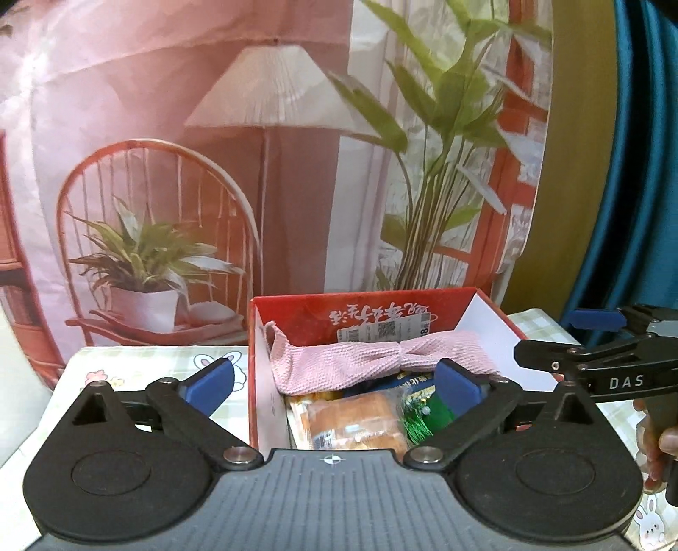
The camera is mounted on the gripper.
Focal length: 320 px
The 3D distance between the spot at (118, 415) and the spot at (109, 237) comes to 478 millimetres.
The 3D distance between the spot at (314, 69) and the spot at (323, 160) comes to 134 millimetres.
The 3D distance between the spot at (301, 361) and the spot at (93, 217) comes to 407 millimetres.
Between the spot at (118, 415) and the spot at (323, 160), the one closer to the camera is the spot at (118, 415).
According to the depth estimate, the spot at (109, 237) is 418 millimetres from the camera.
